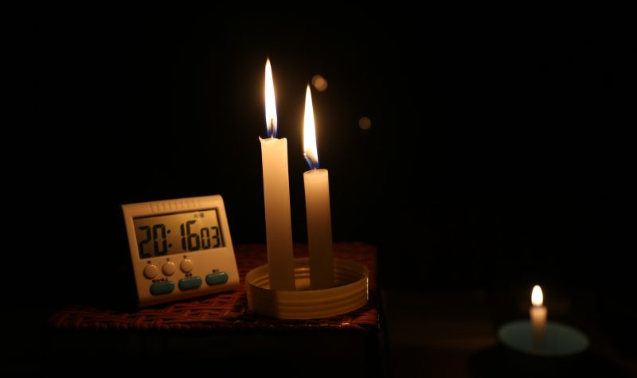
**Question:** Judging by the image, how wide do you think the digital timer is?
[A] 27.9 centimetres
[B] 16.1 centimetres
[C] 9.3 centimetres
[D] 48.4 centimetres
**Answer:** [C] 9.3 centimetres

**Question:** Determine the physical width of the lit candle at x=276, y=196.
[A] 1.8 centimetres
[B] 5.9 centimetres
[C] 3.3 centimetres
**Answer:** [A] 1.8 centimetres

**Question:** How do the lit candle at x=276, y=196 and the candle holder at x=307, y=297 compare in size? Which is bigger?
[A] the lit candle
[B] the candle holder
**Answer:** [A] the lit candle

